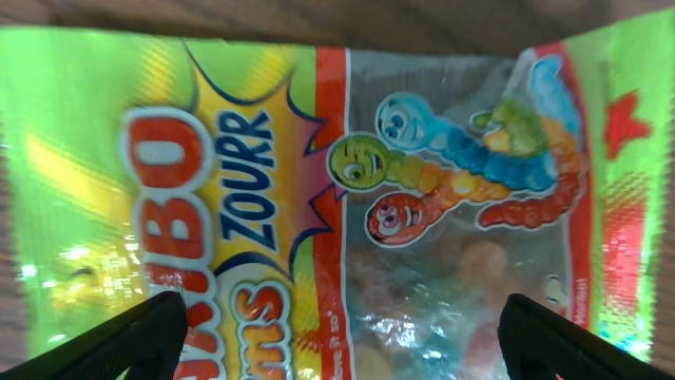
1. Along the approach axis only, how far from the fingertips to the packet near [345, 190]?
0.7 in.
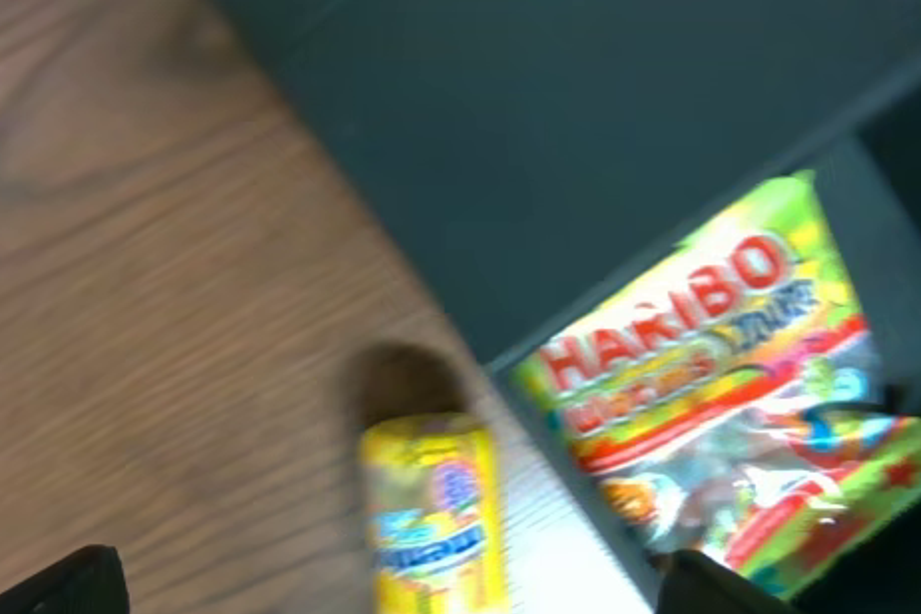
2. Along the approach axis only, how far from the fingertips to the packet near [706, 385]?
6.5 in.
